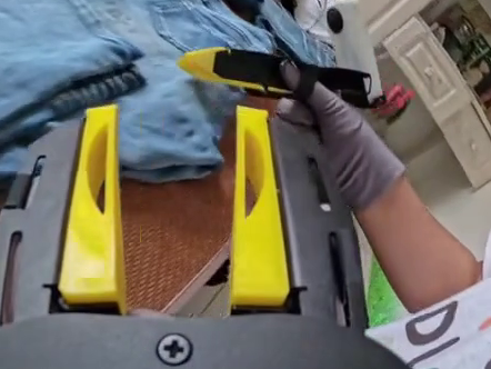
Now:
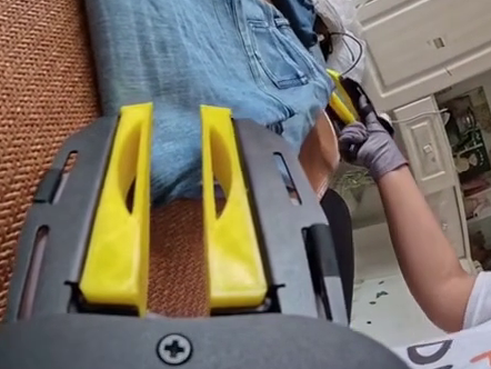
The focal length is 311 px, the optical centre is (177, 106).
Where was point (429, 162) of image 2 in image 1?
[436, 85]
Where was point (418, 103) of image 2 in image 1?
[405, 28]
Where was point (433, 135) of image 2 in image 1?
[431, 55]
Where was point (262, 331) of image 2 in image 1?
on the gripper
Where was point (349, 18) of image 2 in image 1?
out of view
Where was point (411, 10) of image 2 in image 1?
out of view
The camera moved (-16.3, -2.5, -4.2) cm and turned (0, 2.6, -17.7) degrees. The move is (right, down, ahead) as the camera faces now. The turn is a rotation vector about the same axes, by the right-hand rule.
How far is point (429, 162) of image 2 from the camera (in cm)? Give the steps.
In image 1: (436, 85)
Lens distortion: too large to triangulate
Estimated depth ≈ 148.9 cm
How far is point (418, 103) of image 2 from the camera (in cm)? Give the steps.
In image 1: (405, 28)
Lens distortion: too large to triangulate
Estimated depth ≈ 152.6 cm
